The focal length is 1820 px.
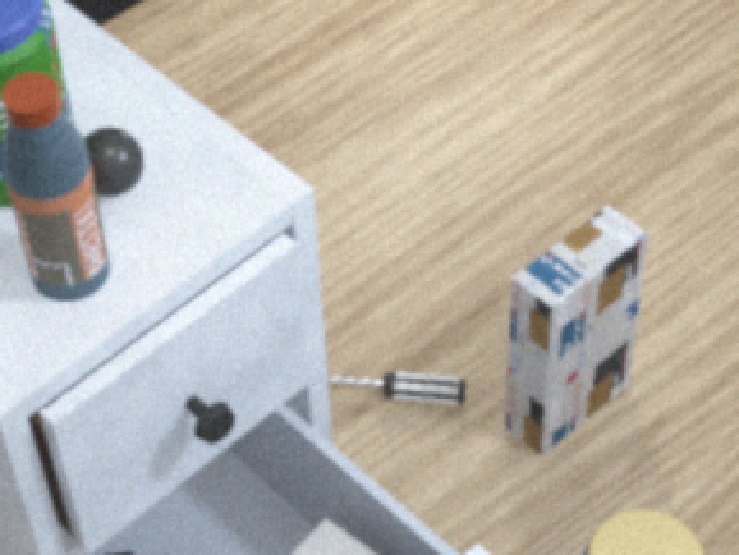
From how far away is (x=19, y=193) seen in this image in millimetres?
985

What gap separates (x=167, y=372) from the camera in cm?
107.8

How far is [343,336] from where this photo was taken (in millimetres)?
1466

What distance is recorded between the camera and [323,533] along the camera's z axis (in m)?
1.240

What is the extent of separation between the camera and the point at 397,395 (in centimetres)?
141.3

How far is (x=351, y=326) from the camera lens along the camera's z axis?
1.472 metres
